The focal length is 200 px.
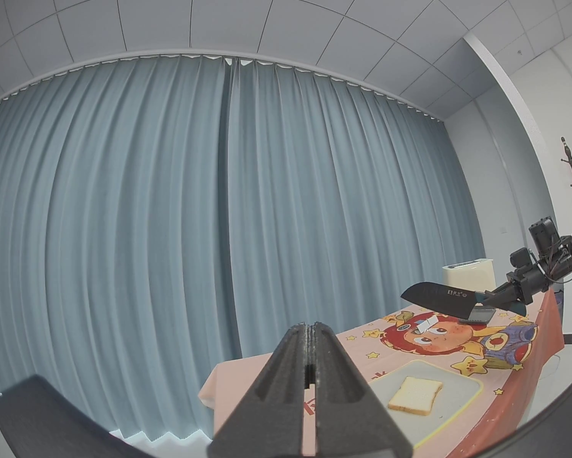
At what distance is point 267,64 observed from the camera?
1532mm

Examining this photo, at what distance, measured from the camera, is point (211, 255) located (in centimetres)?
106.3

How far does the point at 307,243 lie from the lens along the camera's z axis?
1.296 meters

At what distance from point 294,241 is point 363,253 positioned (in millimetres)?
554

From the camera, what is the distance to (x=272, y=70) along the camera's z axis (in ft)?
5.018

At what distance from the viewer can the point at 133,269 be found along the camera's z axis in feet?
3.152

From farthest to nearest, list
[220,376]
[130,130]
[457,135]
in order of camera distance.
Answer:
[457,135]
[130,130]
[220,376]

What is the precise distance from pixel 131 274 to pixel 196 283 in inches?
15.51

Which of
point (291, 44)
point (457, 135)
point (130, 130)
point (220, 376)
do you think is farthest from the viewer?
point (457, 135)

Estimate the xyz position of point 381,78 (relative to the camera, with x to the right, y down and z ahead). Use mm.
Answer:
(1051, -1718, 1747)

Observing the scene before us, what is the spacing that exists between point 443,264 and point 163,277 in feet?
7.689

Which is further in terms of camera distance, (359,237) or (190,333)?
(359,237)

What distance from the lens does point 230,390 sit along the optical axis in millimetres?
400

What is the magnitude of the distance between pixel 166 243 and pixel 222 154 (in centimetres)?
64.8

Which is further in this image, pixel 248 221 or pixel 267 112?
pixel 267 112

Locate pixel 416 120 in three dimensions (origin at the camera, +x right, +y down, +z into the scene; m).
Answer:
(1.702, -1.442, 2.084)

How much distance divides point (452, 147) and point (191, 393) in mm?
4006

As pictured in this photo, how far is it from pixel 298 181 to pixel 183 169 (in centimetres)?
76.1

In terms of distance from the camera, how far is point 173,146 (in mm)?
1129

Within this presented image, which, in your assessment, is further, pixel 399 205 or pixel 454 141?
pixel 454 141

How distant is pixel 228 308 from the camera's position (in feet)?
3.428

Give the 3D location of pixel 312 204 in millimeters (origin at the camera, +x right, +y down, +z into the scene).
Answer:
(185, -170, 1357)

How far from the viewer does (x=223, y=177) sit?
47.16 inches
